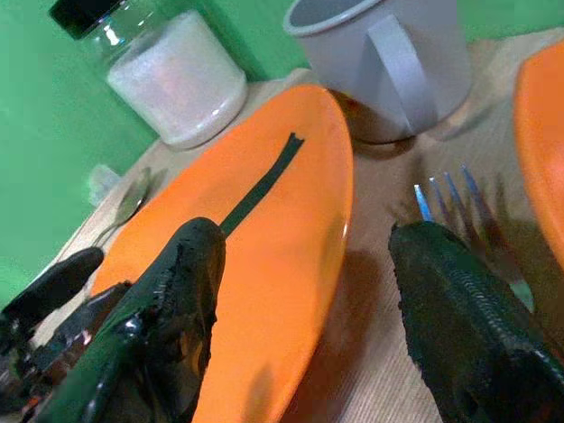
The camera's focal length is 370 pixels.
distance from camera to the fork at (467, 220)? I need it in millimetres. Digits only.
145
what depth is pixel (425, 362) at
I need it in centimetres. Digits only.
8
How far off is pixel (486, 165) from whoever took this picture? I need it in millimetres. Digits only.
156
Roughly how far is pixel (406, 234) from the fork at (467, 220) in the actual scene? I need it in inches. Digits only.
3
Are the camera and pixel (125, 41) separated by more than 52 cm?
no
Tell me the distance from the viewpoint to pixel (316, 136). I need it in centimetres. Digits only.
21
